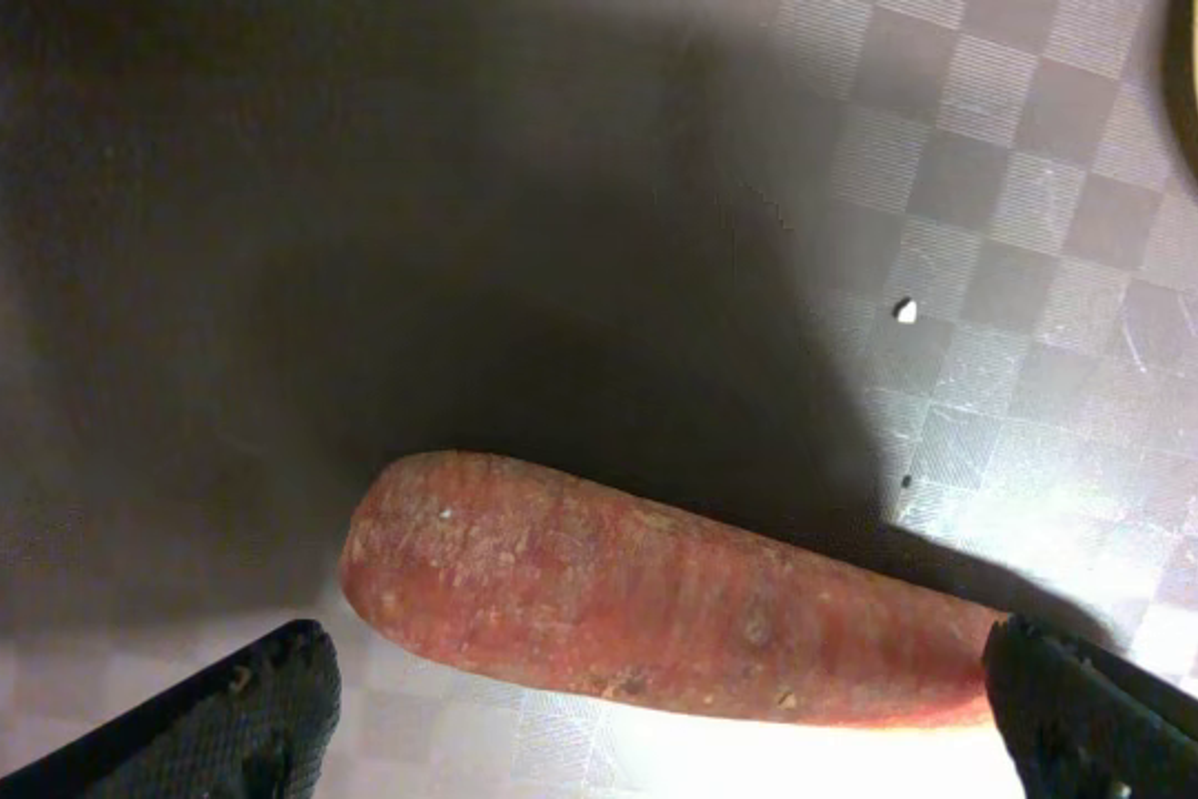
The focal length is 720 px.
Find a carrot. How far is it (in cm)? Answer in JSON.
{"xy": [535, 578], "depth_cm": 8.8}
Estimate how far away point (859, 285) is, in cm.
10.5
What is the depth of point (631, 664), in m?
0.091
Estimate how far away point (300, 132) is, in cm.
9.3
